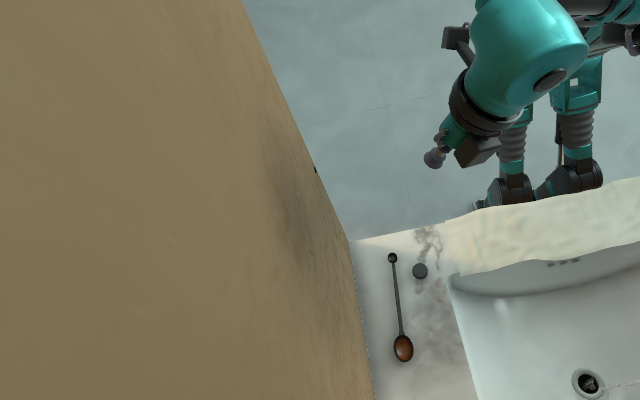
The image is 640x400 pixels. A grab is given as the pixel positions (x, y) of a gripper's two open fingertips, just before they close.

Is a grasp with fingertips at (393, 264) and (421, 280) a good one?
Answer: No

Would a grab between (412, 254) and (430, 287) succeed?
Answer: Yes

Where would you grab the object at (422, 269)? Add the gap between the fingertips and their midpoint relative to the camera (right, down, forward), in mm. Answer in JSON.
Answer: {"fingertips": [[406, 271], [433, 271]], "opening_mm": 57, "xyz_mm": [211, 152, 922]}

